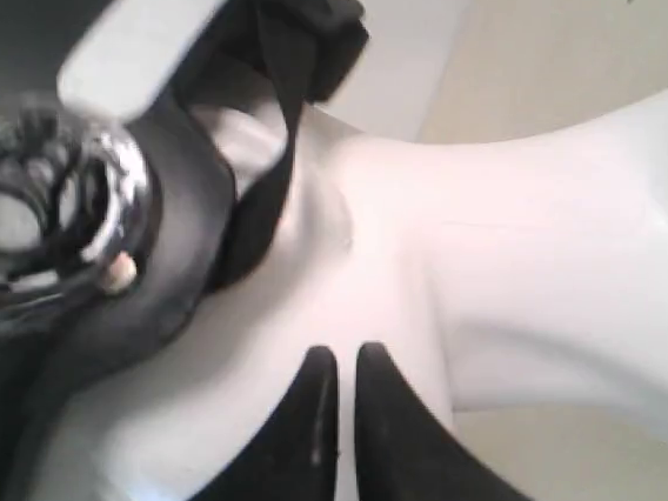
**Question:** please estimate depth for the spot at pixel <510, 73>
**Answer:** 57.0 cm.

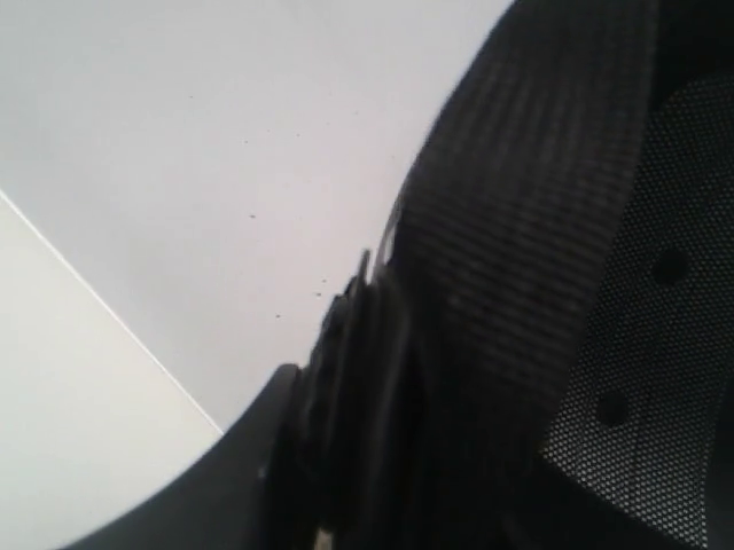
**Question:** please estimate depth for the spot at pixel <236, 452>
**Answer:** 8.3 cm.

